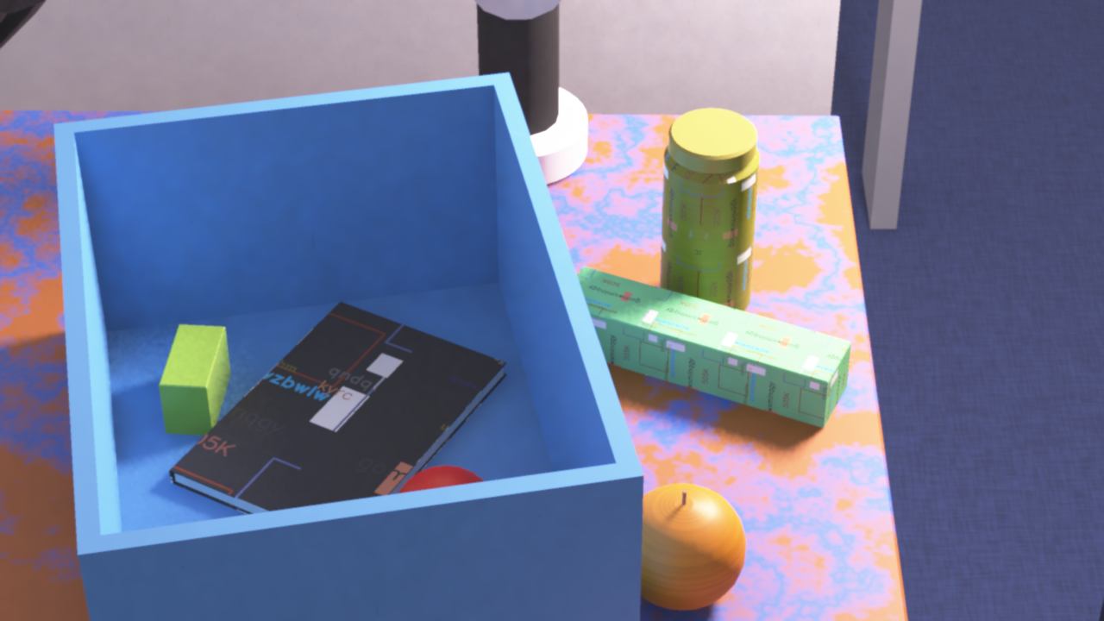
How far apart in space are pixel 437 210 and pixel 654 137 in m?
0.26

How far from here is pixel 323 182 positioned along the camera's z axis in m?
1.56

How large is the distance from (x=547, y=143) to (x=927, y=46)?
194.7 cm

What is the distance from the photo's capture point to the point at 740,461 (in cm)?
149.8

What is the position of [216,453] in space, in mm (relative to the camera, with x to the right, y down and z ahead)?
(-215, 92, 1485)

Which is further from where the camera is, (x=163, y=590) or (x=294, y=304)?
(x=294, y=304)

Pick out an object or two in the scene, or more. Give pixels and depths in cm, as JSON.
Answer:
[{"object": "book", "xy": [340, 417], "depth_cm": 151.2}]

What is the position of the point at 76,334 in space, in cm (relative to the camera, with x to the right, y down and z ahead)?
(-27.4, 1.4, 133.5)

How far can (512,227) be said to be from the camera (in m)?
1.53

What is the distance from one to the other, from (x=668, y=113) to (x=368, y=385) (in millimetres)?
535

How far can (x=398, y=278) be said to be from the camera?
161.9cm

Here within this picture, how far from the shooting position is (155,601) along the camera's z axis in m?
1.23

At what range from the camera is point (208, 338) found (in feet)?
5.00

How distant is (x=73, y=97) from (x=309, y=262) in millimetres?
472

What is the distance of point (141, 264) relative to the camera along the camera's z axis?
156.9 centimetres

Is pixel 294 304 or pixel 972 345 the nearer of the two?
pixel 294 304

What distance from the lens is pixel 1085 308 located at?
3.06 metres

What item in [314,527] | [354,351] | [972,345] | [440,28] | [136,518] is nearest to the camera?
[314,527]
